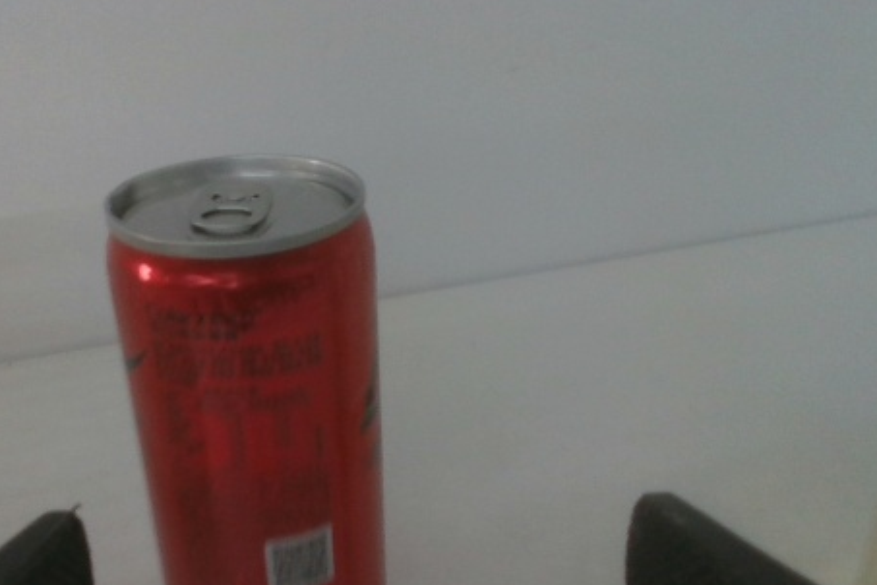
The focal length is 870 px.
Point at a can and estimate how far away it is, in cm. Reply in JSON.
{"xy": [252, 421], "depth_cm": 15.8}
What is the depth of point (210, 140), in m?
0.410
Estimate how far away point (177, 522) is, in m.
0.177
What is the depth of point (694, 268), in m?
0.461
